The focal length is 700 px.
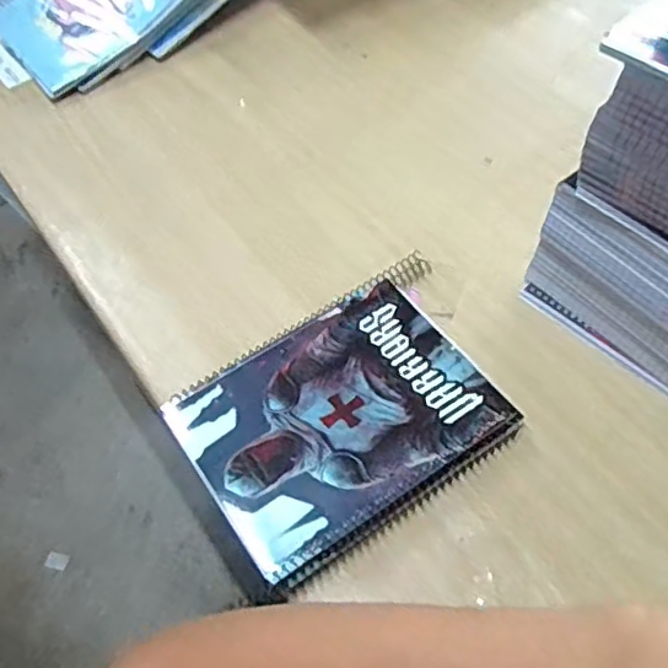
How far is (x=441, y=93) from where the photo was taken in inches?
28.35

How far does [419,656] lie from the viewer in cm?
27.5

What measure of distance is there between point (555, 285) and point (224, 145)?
0.368m

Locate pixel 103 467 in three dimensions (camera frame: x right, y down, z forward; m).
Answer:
(-0.518, 0.300, 1.581)

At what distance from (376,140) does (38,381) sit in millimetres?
1366

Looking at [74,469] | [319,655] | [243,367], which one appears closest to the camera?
[319,655]

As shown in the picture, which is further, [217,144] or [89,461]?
[89,461]

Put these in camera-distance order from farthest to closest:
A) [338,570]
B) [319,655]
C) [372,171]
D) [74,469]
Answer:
[74,469] → [372,171] → [338,570] → [319,655]

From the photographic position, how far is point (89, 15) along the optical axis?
81.9 centimetres

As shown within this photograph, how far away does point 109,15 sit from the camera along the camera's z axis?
81.3 centimetres

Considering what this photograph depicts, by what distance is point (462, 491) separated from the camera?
475 millimetres

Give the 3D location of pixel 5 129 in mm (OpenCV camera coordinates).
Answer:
(-347, -216, 743)

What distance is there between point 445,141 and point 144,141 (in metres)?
0.308

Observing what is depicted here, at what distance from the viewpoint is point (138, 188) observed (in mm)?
691

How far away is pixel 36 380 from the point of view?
1.775 m

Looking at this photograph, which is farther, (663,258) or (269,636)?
(663,258)

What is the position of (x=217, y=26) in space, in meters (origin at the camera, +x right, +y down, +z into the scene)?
(-0.137, -0.363, 0.830)

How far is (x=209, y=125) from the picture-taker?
2.421 ft

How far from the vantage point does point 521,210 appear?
62.8 centimetres

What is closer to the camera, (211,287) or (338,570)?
(338,570)

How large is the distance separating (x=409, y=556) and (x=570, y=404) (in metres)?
0.166

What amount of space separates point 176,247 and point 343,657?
439 mm

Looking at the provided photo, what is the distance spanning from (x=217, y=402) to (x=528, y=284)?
0.868 ft
